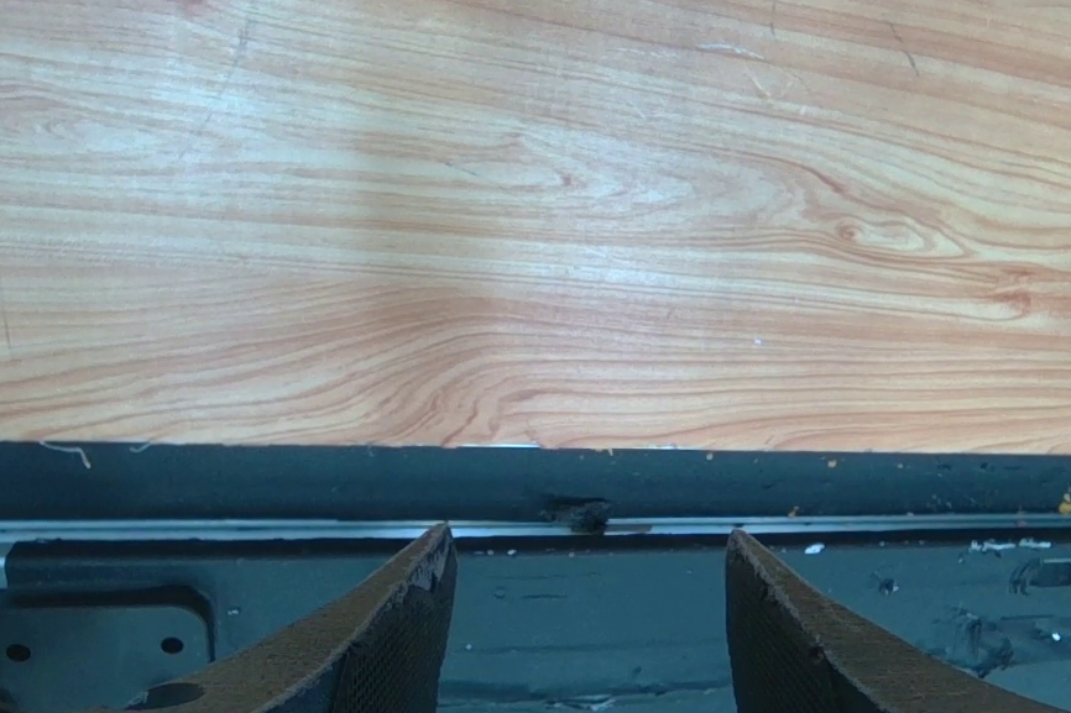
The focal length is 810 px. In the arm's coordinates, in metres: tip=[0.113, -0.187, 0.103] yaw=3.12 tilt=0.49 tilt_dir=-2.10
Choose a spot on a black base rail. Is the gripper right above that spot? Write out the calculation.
Black base rail: pixel (570, 481)
Going straight down, the gripper lands at: (506, 369)
Offset right in the picture: about 0.023 m
Offset up in the picture: about -0.049 m
Picture right, in the arm's axes = (cos(yaw), sin(yaw)) = (cos(3.12), sin(3.12)) = (-1.000, 0.022)
Picture up, in the arm's axes = (-sin(yaw), cos(yaw)) = (-0.022, -1.000)
Move = offset right * picture right + offset up * picture up = 0.023 * (-1.000, 0.022) + (-0.049) * (-0.022, -1.000) = (-0.022, 0.050) m
New position = tip + move = (0.113, -0.187) + (-0.022, 0.050) = (0.091, -0.137) m
Distance to move = sqrt((-0.022)^2 + 0.050^2) = 0.055 m
Lined up (within 0.02 m)? 0.055 >= 0.02, so no
